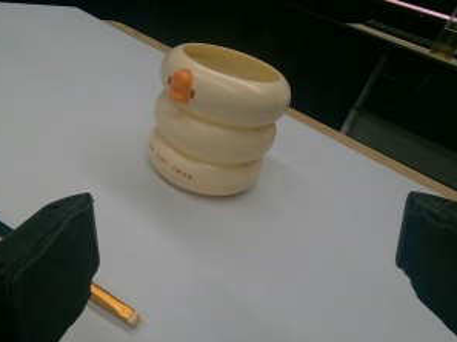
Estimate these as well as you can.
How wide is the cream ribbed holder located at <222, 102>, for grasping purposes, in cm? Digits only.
9.6
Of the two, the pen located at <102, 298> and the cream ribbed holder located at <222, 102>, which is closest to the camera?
pen
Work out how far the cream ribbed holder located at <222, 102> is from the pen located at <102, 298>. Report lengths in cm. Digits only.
14.0
